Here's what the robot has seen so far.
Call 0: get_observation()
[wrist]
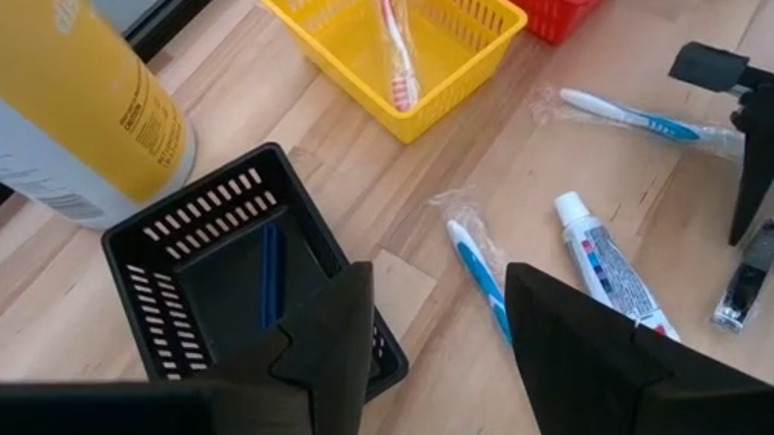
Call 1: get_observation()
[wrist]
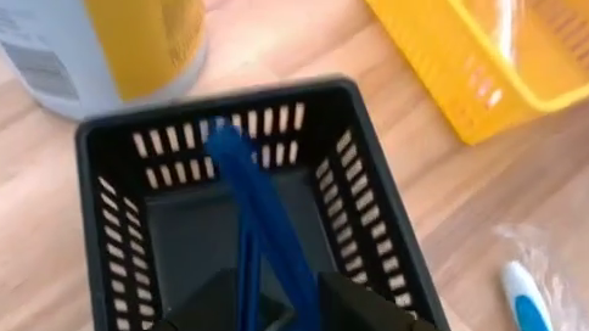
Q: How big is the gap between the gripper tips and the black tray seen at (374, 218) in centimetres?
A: 6.3 cm.
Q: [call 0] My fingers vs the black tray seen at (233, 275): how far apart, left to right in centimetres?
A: 11.4 cm to the left.
